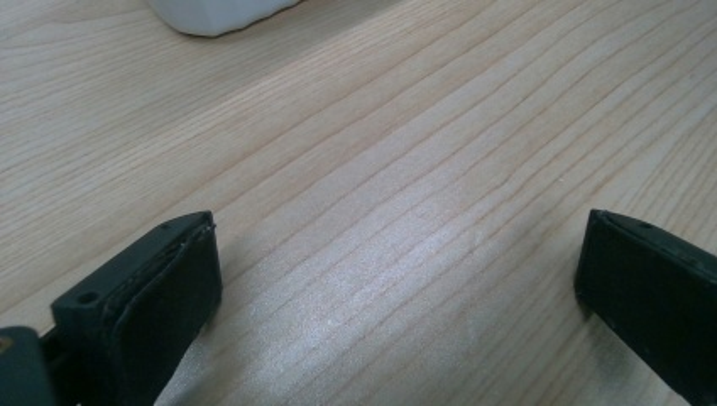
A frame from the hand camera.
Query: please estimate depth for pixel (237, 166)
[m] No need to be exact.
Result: 0.11 m.
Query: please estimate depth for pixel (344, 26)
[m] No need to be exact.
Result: 0.14 m.
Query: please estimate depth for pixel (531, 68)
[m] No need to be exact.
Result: 0.13 m.
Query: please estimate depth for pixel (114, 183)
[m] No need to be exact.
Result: 0.11 m.
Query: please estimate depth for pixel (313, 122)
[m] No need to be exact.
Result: 0.12 m.
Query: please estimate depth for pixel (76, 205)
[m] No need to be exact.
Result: 0.11 m.
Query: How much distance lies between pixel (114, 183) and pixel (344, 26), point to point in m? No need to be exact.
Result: 0.10 m.
